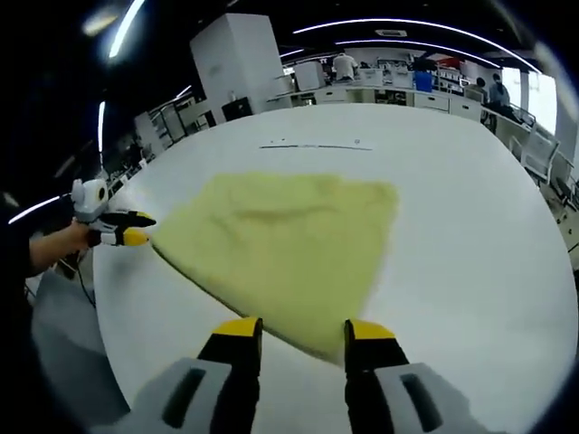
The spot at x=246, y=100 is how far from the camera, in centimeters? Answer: 213.6
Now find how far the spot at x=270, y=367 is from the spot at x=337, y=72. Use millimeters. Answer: 4653
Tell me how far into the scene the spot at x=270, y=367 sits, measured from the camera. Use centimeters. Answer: 11.8
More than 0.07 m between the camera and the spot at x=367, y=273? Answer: yes
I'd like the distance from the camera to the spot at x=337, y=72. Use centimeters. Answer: 301.2
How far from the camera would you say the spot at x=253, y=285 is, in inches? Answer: 7.0
